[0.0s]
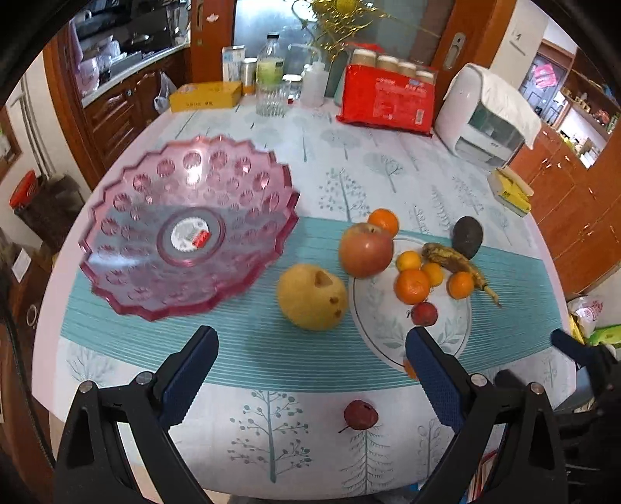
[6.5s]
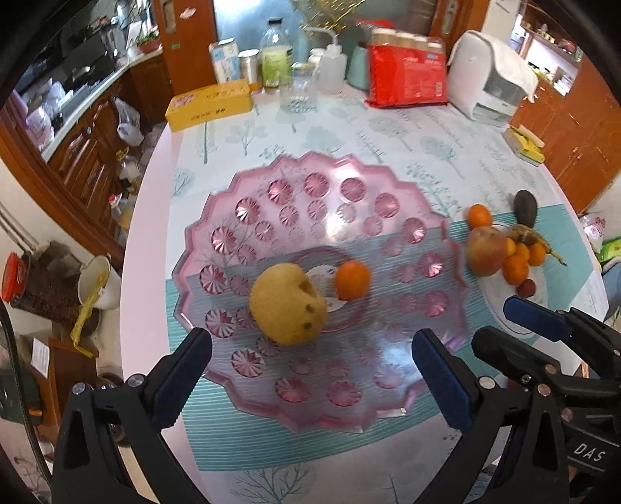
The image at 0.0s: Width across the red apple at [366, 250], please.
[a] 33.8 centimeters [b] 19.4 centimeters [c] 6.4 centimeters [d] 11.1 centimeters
c
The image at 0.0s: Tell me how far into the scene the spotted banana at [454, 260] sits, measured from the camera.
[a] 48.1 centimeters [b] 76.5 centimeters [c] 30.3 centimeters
c
